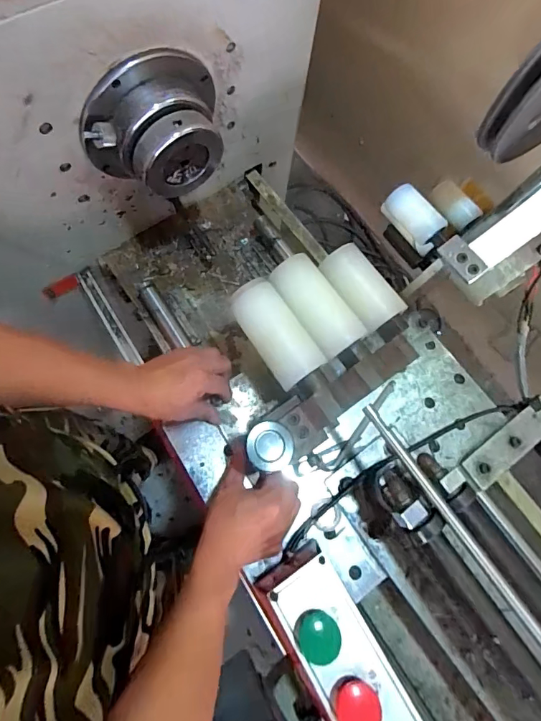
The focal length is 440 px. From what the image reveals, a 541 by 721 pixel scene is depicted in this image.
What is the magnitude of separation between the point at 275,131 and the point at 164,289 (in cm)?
33.2

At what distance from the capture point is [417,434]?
2.038 ft

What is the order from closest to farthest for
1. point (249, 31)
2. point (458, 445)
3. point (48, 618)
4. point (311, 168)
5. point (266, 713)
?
point (48, 618)
point (249, 31)
point (266, 713)
point (458, 445)
point (311, 168)

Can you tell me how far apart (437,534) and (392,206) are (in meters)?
0.318

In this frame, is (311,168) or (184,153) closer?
(184,153)

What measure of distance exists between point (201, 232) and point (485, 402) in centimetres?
51.6

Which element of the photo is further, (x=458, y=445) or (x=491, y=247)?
(x=458, y=445)

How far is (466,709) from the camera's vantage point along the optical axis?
25.52 inches

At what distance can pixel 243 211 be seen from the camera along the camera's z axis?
0.772 meters

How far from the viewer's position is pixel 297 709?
64.4 centimetres

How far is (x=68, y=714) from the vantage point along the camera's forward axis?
310 mm

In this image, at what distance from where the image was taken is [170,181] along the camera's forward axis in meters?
0.520

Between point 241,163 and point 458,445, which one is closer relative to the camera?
point 458,445

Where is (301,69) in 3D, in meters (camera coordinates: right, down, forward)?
(0.046, -0.438, 0.572)

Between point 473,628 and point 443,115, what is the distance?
1.167m

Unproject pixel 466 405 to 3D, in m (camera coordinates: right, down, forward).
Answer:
(0.267, 0.046, 0.635)

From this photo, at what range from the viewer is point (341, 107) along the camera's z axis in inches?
48.17

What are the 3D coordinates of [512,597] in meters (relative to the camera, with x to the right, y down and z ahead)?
(0.218, 0.201, 0.457)

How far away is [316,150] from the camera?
1368mm

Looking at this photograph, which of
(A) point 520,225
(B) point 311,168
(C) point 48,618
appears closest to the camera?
(C) point 48,618

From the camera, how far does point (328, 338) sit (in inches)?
19.91

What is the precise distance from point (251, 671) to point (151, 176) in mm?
580

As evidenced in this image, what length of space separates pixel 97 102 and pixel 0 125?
0.352 ft
